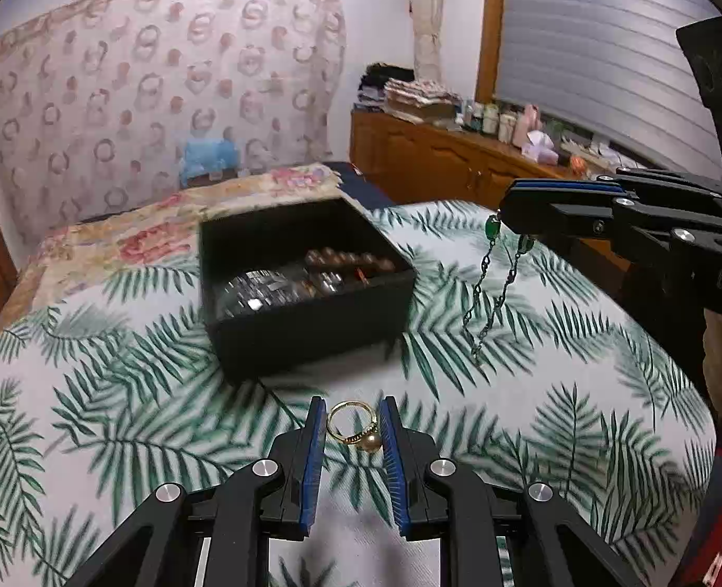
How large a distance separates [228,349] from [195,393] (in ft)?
0.153

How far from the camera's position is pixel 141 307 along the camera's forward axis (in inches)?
9.17

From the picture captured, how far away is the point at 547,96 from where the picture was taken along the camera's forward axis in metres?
1.260

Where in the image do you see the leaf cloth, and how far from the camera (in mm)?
(93, 390), 163 mm

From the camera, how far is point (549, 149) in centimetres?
112.6

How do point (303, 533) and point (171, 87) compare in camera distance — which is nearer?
point (303, 533)

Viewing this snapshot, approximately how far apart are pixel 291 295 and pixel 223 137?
1953 millimetres

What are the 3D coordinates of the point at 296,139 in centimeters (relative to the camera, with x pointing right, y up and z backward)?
(-41.2, 102.3, -192.0)

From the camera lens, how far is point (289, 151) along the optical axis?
1.944m

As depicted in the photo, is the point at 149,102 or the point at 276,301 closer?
the point at 276,301

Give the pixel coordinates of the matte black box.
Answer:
(313,327)

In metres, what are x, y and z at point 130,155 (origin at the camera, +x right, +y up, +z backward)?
(-1.340, 0.862, -1.419)

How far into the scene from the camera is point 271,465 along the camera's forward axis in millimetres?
74

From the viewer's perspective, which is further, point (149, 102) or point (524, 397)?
point (149, 102)

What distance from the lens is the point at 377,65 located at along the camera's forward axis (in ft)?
5.690

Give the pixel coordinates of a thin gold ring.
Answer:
(355,426)

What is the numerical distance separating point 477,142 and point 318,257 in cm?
138.3

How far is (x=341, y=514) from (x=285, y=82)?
2160 millimetres

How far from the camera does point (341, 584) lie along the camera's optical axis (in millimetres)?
102

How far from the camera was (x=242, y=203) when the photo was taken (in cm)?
111.4
